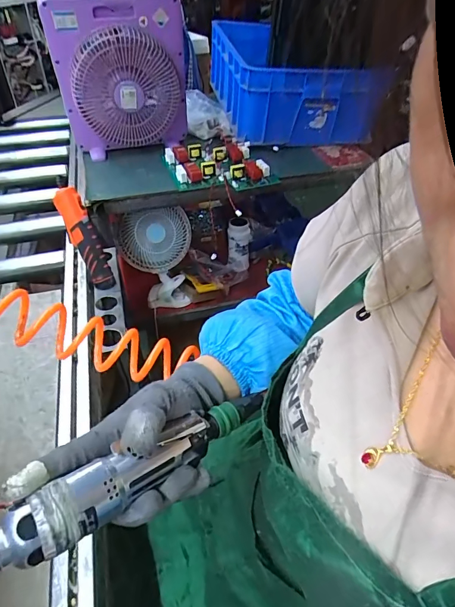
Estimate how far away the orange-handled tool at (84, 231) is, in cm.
72.5
